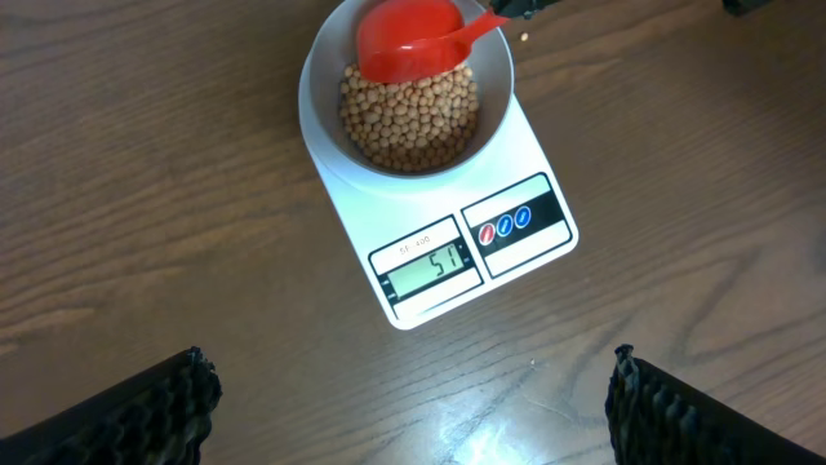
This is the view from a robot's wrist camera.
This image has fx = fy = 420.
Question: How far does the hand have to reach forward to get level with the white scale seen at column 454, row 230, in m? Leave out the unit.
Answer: 0.198

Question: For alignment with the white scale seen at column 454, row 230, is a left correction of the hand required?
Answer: no

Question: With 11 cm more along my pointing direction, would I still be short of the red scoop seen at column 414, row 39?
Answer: yes

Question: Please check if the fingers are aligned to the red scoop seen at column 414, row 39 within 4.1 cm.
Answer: no

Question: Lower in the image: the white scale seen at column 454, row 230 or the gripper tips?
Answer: the gripper tips

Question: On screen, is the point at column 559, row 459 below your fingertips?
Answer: yes

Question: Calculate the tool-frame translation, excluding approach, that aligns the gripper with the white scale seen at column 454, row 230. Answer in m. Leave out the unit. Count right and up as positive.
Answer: [0.027, -0.057]

